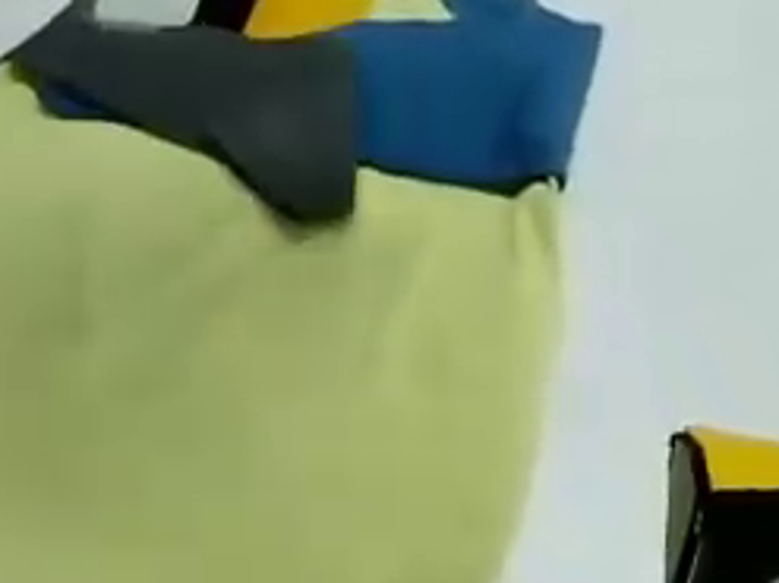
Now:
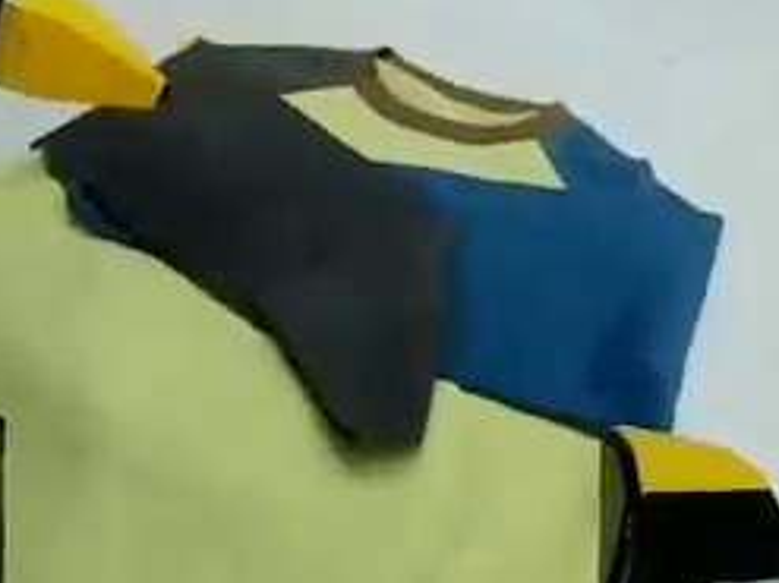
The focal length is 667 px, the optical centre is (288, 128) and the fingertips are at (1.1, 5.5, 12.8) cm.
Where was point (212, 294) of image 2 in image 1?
[166, 138]
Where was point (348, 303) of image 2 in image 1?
[278, 121]
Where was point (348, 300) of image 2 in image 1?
[278, 119]
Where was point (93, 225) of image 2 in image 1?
[61, 111]
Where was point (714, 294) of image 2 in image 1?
[598, 86]
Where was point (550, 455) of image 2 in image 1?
[464, 211]
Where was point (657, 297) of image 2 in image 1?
[544, 90]
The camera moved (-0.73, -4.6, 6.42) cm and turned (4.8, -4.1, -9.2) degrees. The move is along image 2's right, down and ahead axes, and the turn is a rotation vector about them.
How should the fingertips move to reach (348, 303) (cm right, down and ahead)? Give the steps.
Same point in image 1: (278, 121)
Lens distortion: small
With the camera's turn undone = (278, 121) rotated by (-4.8, 4.1, 9.2) degrees = (322, 179)
Parallax in y = 179 - 303 = -124 px
Pixels from centre = 179 - 128 = 51 px
Depth = (focal length · move down - pixels from centre · move ahead) / parallax = (667 · (-4.6) - 51 · 6.42) / (-124) = (-3068.2 - 327.42) / (-124) = -3395.62 / (-124) = 27.4 cm
Right of the camera ≈ 2.5 cm
Down from the camera ≈ 7.4 cm
From the fingertips = (right, down, depth) - fingertips = (2.5, 7.4, 27.4) - (1.1, 5.5, 12.8) = (1.4, 1.9, 14.6) cm
Between the fingers? no
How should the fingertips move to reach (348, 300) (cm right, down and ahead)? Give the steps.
Same point in image 1: (278, 119)
Lens distortion: small
With the camera's turn undone = (278, 119) rotated by (-4.8, 4.1, 9.2) degrees = (323, 177)
Parallax in y = 177 - 300 = -123 px
Pixels from centre = 177 - 128 = 49 px
Depth = (focal length · move down - pixels from centre · move ahead) / parallax = (667 · (-4.6) - 49 · 6.42) / (-123) = (-3068.2 - 314.58) / (-123) = -3382.78 / (-123) = 27.5 cm
Right of the camera ≈ 2.5 cm
Down from the camera ≈ 7.3 cm
From the fingertips = (right, down, depth) - fingertips = (2.5, 7.3, 27.5) - (1.1, 5.5, 12.8) = (1.4, 1.8, 14.7) cm
Between the fingers? no
